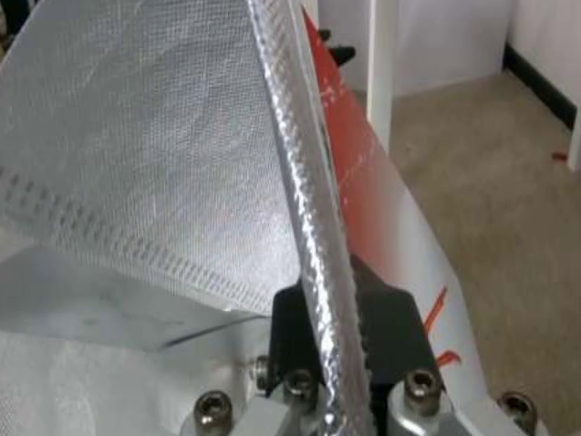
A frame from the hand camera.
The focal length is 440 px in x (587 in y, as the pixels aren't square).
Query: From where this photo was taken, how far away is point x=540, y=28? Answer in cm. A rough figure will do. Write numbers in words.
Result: One hundred twenty-eight centimetres
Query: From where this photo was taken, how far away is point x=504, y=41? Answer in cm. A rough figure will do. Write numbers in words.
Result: One hundred forty-two centimetres
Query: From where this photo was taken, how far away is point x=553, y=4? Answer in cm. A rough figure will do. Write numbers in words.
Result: One hundred twenty-two centimetres
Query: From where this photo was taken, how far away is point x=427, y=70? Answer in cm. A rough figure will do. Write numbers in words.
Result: One hundred forty-two centimetres
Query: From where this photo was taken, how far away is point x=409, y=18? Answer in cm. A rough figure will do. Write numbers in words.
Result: One hundred thirty-five centimetres
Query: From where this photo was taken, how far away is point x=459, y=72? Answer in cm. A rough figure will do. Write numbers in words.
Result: One hundred forty-four centimetres
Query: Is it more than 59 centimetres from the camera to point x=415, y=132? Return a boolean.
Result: True
